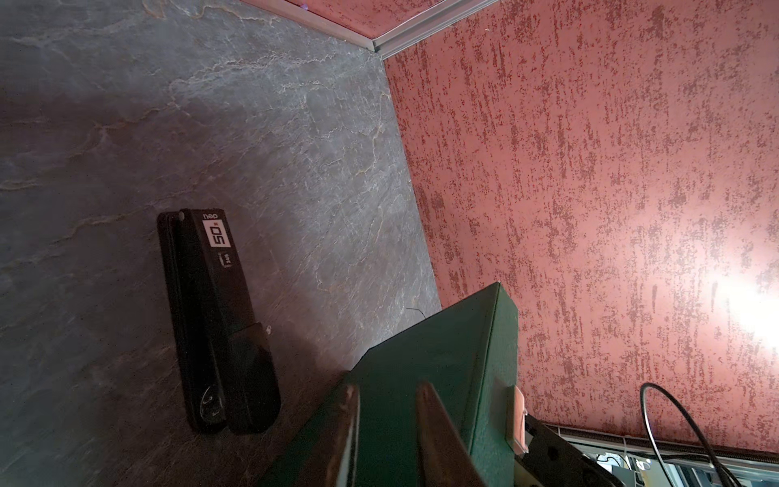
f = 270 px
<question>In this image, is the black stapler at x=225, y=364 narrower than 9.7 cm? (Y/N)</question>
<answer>Y</answer>
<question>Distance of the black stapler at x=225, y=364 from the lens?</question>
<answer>That's 6.9 in.</answer>
